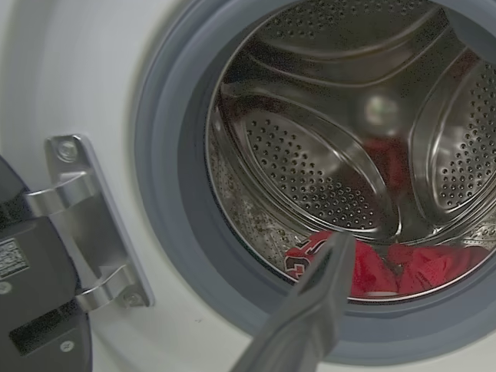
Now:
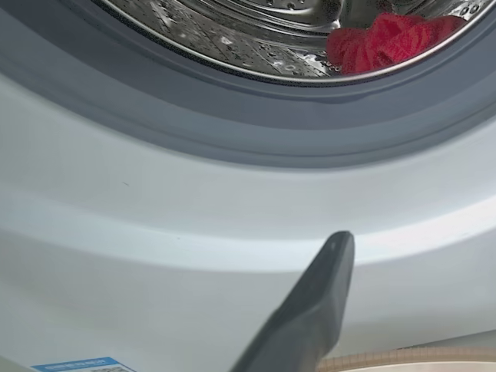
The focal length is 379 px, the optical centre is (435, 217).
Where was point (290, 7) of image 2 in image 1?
[362, 227]
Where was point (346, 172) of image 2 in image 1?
[391, 368]
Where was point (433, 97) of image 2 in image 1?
[449, 320]
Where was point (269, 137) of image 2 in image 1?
[345, 346]
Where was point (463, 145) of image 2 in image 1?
[470, 351]
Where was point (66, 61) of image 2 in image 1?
[247, 307]
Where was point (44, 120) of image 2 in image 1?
[223, 336]
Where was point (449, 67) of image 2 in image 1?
[462, 297]
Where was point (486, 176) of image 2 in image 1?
out of view
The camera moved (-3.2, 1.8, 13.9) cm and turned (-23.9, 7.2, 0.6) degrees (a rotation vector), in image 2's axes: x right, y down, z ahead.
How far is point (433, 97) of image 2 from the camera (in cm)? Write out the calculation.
Match in image 1: (449, 320)
Lens distortion: small
With the camera's turn undone = (449, 320) rotated by (23.9, -7.2, -0.6) degrees = (401, 159)
Disparity in y = 159 - 97 = 62 px
Pixels from centre = 159 - 217 = -58 px
Depth = (focal length * move down - pixels from centre * move ahead) / disparity = (379 * 1.8 - (-58) * 13.9) / 62 = (682.2 - (-806.2)) / 62 = 1488.4 / 62 = 24.0 cm
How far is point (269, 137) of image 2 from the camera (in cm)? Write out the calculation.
Match in image 1: (345, 346)
Lens distortion: small
With the camera's turn undone = (345, 346) rotated by (23.9, -7.2, -0.6) degrees = (299, 186)
Disparity in y = 186 - 137 = 49 px
Pixels from centre = 186 - 217 = -31 px
Depth = (focal length * move down - pixels from centre * move ahead) / disparity = (379 * 1.8 - (-31) * 13.9) / 49 = (682.2 - (-430.9)) / 49 = 1113.1 / 49 = 22.7 cm
